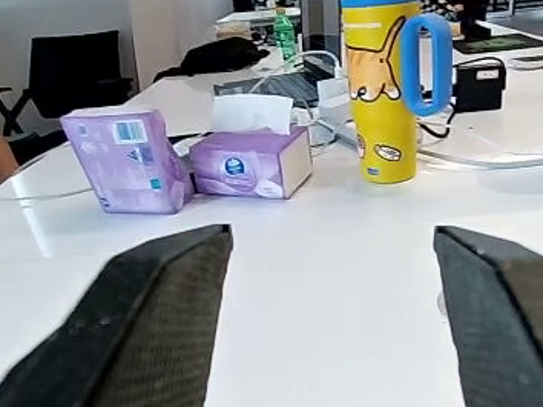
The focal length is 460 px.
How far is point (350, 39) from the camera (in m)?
0.495
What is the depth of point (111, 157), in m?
0.507
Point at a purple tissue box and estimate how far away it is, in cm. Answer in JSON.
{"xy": [131, 165], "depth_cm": 50.9}
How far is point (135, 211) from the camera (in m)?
0.541
